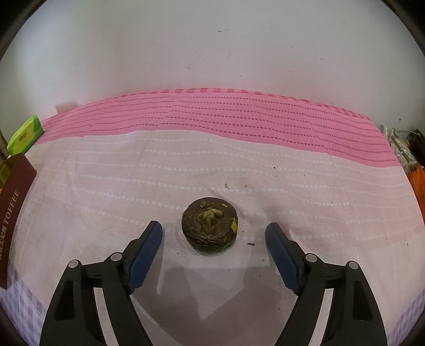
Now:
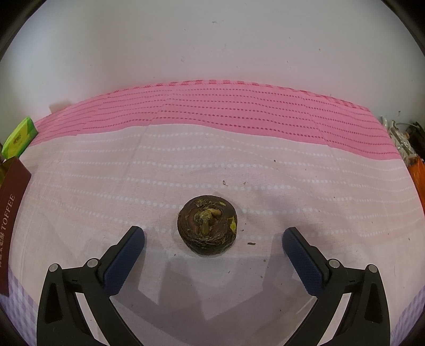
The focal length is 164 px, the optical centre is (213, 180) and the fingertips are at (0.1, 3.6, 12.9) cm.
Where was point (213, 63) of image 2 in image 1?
[218, 72]
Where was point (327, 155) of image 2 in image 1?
[326, 162]
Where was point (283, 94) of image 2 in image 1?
[285, 103]
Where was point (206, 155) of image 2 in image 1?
[209, 160]
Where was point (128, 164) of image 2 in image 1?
[135, 166]
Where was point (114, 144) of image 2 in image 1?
[121, 147]
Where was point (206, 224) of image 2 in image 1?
[209, 223]
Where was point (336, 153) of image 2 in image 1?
[335, 160]
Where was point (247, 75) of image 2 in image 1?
[251, 84]
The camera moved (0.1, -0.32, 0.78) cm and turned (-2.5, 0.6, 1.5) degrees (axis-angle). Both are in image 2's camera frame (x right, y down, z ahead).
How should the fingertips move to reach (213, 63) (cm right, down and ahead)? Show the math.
Match in image 1: (218, 72)
Lens distortion: too large to triangulate
Estimated depth ≈ 24.0 cm
Right of the camera ≈ -0.1 cm
Down from the camera ≈ -20.9 cm
From the fingertips = (right, down, depth) − fingertips = (-0.1, -20.9, 24.0) − (0.1, 3.6, 12.9) = (-0.2, -24.5, 11.1) cm
Between the fingers? no
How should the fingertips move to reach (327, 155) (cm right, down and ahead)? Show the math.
Match in image 1: (326, 162)
Lens distortion: too large to triangulate
Estimated depth ≈ 15.8 cm
Right of the camera ≈ 13.5 cm
Down from the camera ≈ -2.9 cm
From the fingertips = (right, down, depth) − fingertips = (13.5, -2.9, 15.8) − (0.1, 3.6, 12.9) = (13.4, -6.5, 2.9) cm
Between the fingers? no
